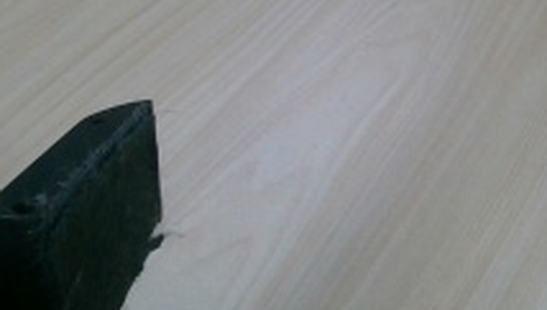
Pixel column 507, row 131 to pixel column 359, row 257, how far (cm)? About 9.7 cm.
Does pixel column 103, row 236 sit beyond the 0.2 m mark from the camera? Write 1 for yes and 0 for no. 0
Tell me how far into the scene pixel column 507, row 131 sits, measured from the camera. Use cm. About 26.1 cm.
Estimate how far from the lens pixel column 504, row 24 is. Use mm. About 292 mm.
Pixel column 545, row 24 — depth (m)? About 0.291 m.
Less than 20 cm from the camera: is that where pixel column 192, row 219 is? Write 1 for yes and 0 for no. 0
